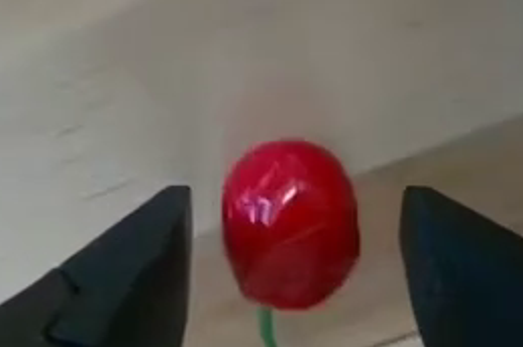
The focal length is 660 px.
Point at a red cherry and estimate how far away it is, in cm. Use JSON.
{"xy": [291, 235], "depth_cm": 9.4}
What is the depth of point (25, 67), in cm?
10.1
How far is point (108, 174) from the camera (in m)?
0.112
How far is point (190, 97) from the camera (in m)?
0.104
